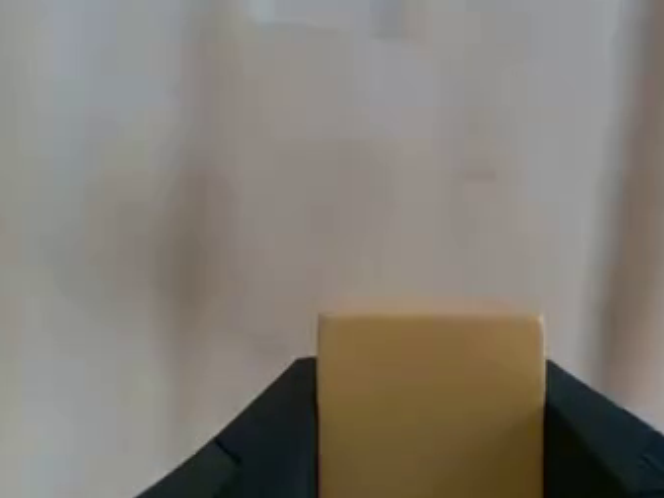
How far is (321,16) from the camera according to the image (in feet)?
0.47

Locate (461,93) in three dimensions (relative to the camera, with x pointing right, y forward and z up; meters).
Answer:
(0.029, 0.145, 0.035)

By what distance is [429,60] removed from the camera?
0.475 ft

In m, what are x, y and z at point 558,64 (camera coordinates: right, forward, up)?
(0.051, 0.145, 0.042)

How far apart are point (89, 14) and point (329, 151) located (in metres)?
0.06

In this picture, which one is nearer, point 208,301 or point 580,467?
point 580,467

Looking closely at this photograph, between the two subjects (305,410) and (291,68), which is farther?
(291,68)

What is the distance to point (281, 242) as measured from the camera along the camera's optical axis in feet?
0.48

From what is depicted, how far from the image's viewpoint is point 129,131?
0.477 ft

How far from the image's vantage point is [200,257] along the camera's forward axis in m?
0.15

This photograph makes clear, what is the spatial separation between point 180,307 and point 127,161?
0.04 metres

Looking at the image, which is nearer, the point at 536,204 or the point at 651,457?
the point at 651,457

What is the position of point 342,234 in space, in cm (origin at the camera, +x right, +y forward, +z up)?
(0.3, 14.7, 0.3)

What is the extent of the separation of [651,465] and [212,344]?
0.10 metres

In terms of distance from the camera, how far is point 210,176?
5.75 inches

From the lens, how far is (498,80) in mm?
145

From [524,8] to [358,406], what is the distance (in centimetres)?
10.3

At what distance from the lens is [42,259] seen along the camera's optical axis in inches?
5.79

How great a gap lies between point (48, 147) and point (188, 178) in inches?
1.26

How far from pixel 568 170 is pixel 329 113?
0.185 ft

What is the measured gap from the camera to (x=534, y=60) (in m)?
0.14
